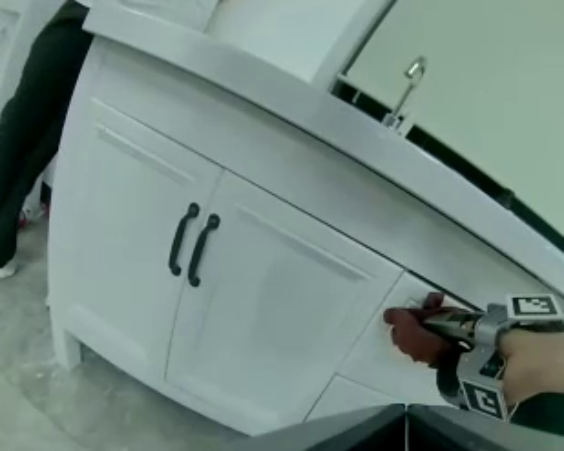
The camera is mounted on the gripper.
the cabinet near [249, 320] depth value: 44.8 centimeters
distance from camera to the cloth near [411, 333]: 32.4 centimeters
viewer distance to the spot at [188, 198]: 43.4 centimeters
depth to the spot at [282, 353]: 44.6 centimeters
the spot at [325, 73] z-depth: 83.8 centimeters
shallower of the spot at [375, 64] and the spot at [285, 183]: the spot at [285, 183]
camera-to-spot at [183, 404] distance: 55.4 centimeters
